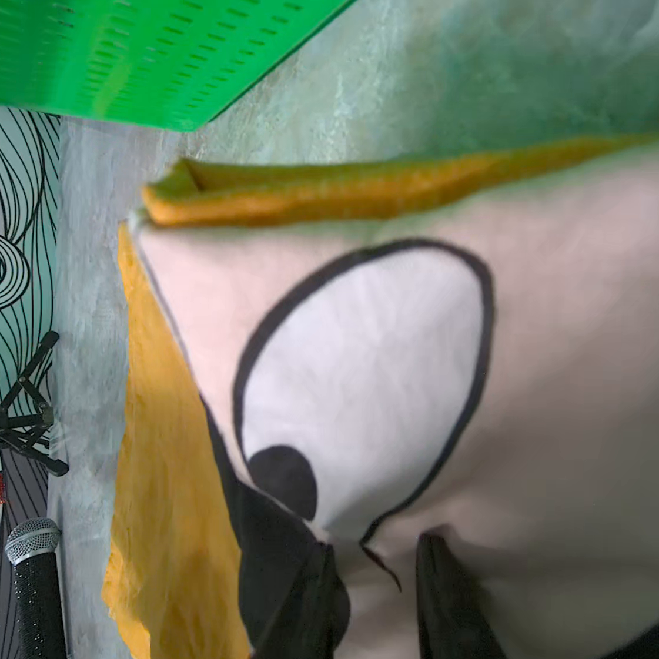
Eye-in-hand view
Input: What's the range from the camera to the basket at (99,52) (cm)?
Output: 13.4 cm
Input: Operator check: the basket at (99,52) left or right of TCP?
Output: left
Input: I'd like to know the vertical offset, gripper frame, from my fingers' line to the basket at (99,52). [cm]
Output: 10.9 cm up
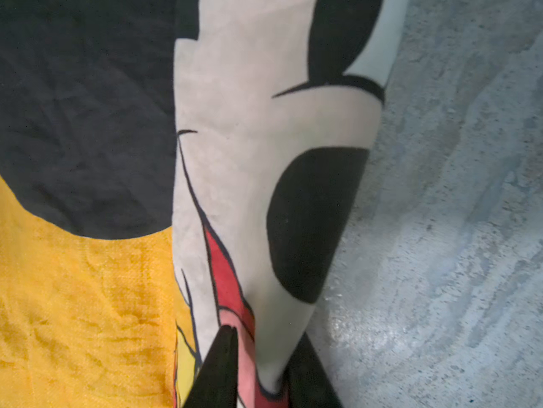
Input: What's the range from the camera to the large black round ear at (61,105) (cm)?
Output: 15.8 cm
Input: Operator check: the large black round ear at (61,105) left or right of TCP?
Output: left
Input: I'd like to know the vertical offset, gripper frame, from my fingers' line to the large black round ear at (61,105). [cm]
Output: 5.2 cm up
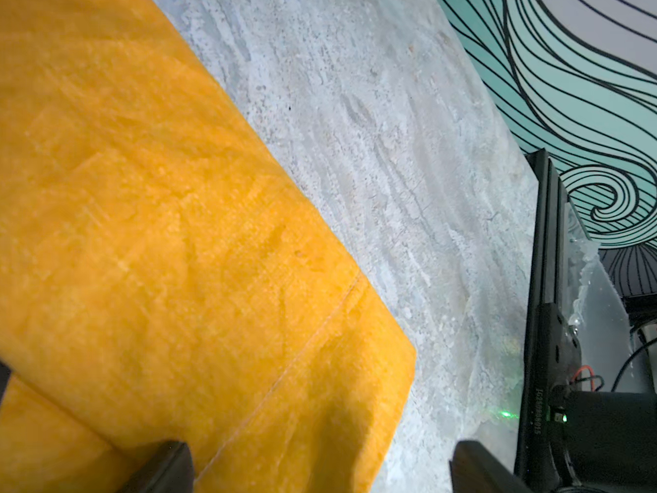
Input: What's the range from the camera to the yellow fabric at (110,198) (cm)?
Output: 9.5 cm
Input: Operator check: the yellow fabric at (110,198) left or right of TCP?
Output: left
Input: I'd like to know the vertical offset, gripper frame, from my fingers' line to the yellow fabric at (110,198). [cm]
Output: 6.1 cm up
